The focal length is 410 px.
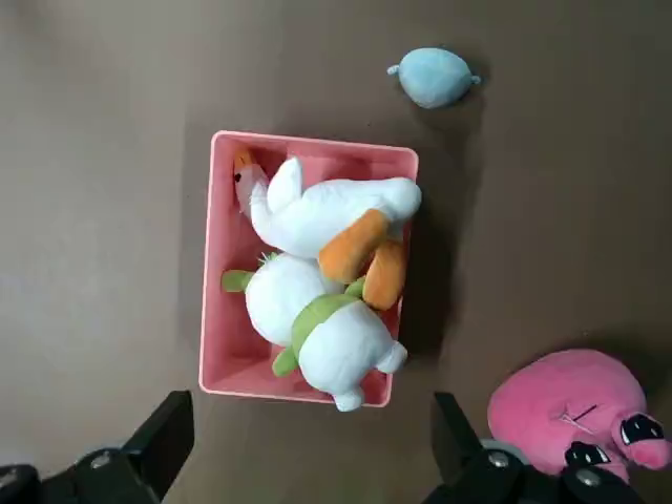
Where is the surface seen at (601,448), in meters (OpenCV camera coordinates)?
(0.287, 0.213, 0.439)

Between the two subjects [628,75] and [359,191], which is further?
[628,75]

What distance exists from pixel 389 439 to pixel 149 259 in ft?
1.462

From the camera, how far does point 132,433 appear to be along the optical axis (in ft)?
2.025

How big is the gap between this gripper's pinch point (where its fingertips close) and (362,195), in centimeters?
31.2

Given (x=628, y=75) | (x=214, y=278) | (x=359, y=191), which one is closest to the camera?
(x=359, y=191)

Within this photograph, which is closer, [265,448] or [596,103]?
[596,103]

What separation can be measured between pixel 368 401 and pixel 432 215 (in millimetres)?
266

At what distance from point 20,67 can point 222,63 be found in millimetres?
275

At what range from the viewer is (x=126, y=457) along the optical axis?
0.103 meters

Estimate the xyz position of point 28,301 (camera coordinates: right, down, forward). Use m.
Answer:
(-0.453, 0.071, 0.592)

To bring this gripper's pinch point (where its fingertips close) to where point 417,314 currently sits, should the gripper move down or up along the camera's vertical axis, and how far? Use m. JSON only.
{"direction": "down", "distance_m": 0.034}

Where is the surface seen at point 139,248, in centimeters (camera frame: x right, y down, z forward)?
(-28.6, -0.8, 58.3)

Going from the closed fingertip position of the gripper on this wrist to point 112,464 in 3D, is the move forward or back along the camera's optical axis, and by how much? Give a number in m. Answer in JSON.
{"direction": "back", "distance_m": 0.059}

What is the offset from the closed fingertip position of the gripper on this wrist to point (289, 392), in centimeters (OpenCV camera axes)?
(-5.2, 12.0, 35.5)

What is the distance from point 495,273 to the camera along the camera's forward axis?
0.585 metres

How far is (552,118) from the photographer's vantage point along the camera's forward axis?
558 millimetres

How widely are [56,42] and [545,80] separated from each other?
668mm

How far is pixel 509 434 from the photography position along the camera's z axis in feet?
1.735

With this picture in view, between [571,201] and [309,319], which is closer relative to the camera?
[309,319]

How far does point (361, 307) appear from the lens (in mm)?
460

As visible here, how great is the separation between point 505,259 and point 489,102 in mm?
221

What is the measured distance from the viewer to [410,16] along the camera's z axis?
543mm

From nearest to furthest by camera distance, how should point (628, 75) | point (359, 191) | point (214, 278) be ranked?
point (359, 191)
point (214, 278)
point (628, 75)

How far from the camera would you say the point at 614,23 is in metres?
0.543

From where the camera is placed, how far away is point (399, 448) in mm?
618

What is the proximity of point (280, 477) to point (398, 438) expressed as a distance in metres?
0.192
